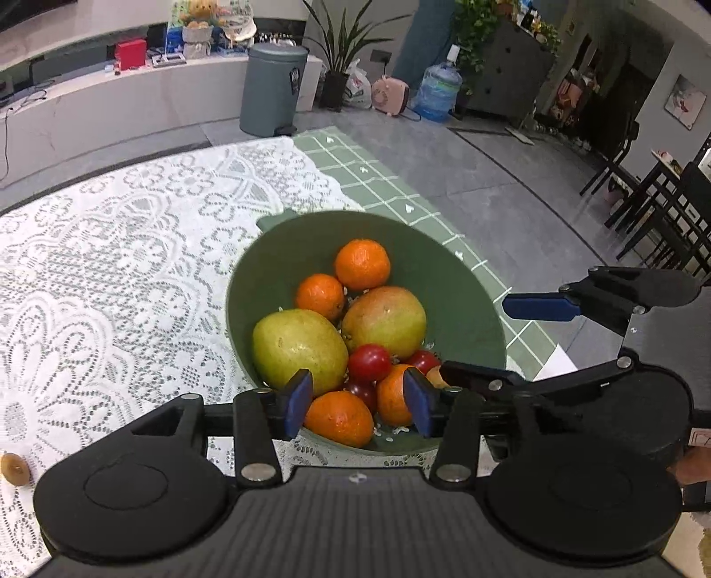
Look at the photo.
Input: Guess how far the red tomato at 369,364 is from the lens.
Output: 22.6 cm
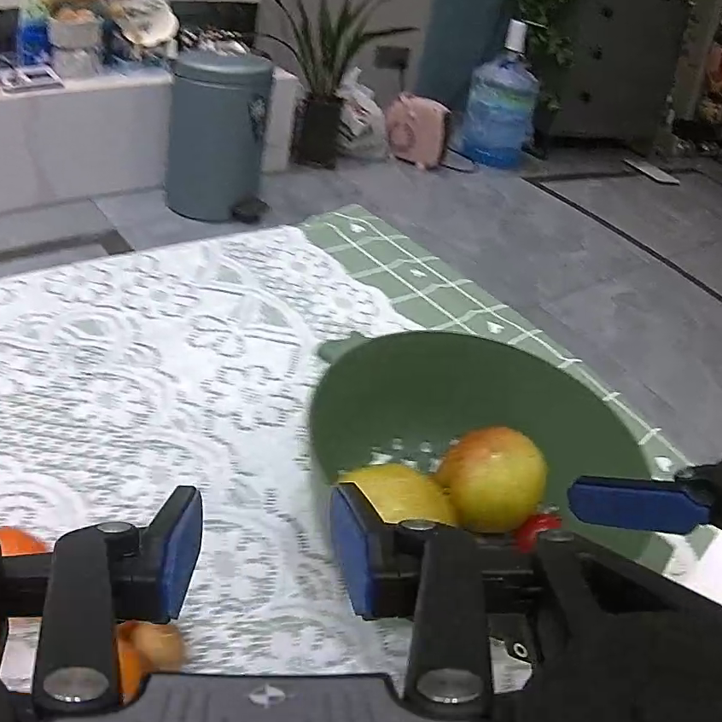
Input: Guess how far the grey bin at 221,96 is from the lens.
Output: 140.0 cm
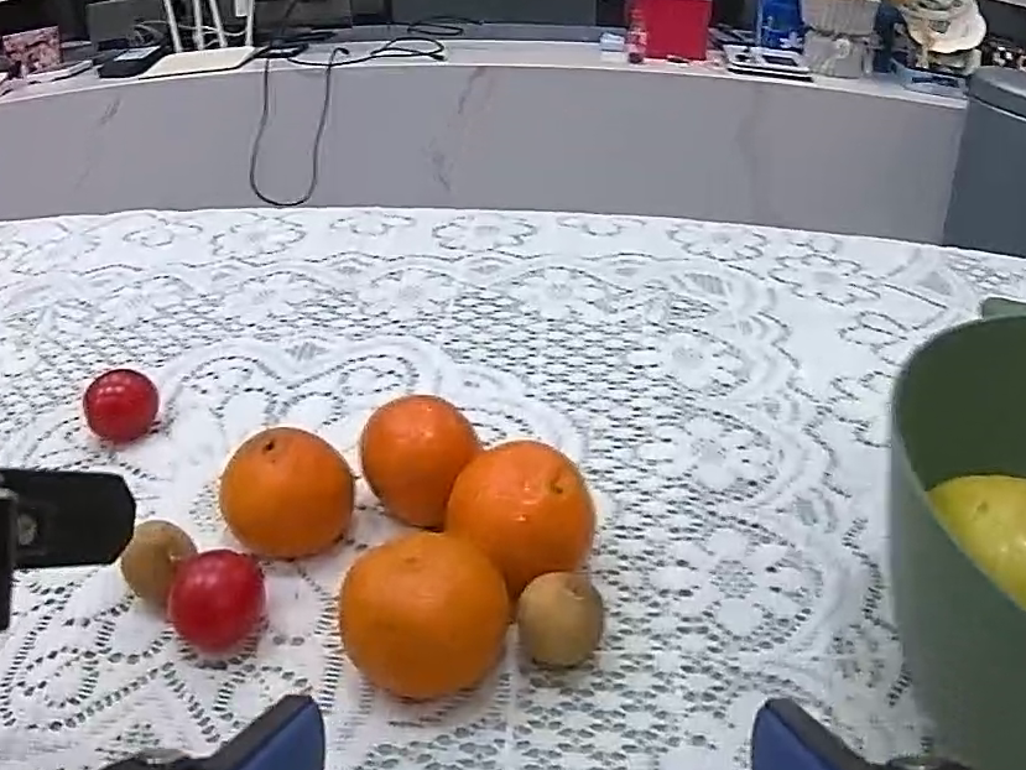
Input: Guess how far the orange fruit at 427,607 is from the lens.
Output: 24.1 cm
